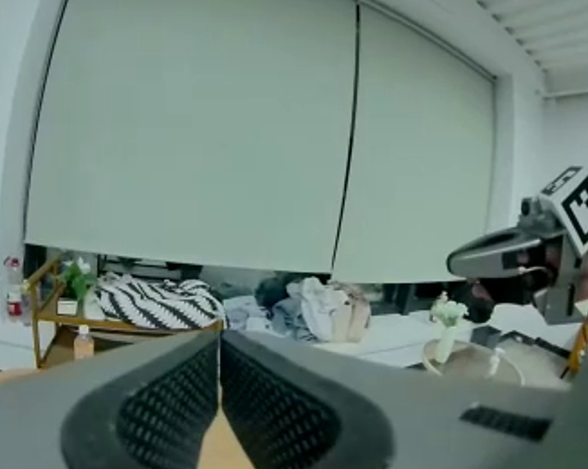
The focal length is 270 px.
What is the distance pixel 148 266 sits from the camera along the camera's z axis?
5.711 feet

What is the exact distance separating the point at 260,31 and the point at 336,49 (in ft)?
1.68

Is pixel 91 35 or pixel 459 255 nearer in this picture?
pixel 459 255

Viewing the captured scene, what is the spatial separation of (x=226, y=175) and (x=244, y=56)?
67.5 centimetres

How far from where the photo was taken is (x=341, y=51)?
154.1 cm

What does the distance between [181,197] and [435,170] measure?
1900 mm

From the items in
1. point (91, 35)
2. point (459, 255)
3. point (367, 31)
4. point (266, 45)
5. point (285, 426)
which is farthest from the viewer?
point (367, 31)

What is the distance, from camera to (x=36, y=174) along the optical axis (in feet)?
3.04

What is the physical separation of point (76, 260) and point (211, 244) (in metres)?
0.69

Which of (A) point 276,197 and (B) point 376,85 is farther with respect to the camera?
(B) point 376,85

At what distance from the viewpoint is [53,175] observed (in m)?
0.97

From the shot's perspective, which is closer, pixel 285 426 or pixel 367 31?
pixel 285 426

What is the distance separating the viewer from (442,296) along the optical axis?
235.9cm

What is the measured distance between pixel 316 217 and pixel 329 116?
614 millimetres

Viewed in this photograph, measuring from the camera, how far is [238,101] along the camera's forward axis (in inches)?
51.78

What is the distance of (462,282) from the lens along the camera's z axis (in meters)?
2.57

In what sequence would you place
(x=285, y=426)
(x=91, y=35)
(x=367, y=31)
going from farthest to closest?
(x=367, y=31) > (x=91, y=35) > (x=285, y=426)

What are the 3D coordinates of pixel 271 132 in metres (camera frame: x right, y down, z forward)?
(-0.109, -0.558, 1.431)

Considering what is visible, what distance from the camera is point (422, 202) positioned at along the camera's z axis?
2.08 meters

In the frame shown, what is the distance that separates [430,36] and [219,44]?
176.6cm

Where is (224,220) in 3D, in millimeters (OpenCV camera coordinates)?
(-363, -68, 1405)

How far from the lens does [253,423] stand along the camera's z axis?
93mm

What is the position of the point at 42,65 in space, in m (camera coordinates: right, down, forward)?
(-1.184, -0.815, 0.796)
